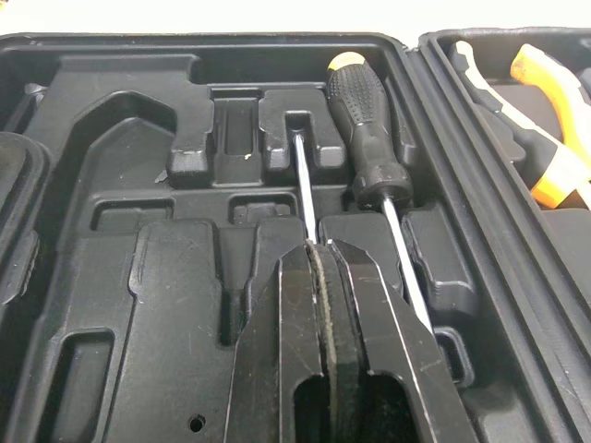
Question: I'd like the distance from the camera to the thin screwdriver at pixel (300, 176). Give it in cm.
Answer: 13.4 cm

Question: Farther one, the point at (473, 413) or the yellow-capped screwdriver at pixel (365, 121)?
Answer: the yellow-capped screwdriver at pixel (365, 121)

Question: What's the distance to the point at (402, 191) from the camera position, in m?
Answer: 0.124 m

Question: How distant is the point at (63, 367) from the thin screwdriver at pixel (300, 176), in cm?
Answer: 9.4 cm

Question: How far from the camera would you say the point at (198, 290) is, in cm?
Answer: 10.5 cm

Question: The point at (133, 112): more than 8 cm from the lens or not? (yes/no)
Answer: yes

